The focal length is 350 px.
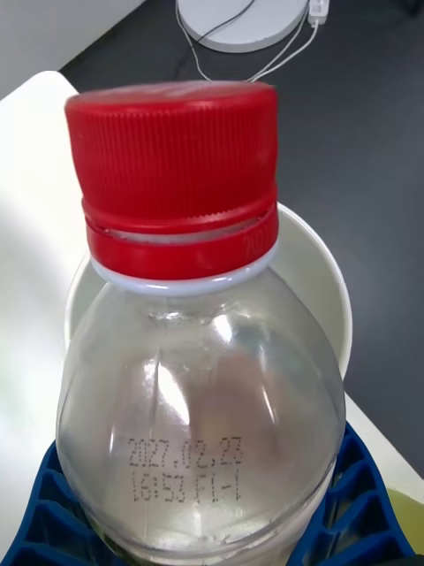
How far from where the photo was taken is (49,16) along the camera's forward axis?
1.389 m

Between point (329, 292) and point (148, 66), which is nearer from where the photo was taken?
point (329, 292)

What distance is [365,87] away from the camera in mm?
1373

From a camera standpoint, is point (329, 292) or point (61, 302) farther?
point (61, 302)

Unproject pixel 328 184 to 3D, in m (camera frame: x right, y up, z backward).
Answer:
(0.448, 0.379, -1.296)

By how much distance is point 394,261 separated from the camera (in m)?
1.198

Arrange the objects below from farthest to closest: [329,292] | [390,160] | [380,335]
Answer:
[390,160], [380,335], [329,292]

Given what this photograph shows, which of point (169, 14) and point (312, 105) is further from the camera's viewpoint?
point (169, 14)

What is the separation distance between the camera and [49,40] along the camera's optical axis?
145.7cm

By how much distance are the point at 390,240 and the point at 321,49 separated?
87.9 centimetres

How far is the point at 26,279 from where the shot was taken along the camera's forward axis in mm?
528

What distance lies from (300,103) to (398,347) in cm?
100.7

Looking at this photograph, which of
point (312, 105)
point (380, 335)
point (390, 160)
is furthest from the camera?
point (312, 105)

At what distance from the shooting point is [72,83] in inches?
61.58

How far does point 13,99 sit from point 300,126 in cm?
108.4

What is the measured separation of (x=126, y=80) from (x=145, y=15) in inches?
14.48

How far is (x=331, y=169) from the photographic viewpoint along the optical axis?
1.309 metres

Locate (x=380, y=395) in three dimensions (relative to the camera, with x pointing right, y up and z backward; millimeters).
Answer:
(548, -351, -1099)

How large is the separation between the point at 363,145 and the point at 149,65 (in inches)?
38.87

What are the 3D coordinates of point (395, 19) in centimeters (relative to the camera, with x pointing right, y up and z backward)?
(77.8, 110.6, -143.3)

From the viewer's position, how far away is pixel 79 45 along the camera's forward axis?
1.560 metres

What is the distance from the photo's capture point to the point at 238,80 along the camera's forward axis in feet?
4.775

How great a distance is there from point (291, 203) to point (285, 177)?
0.370ft
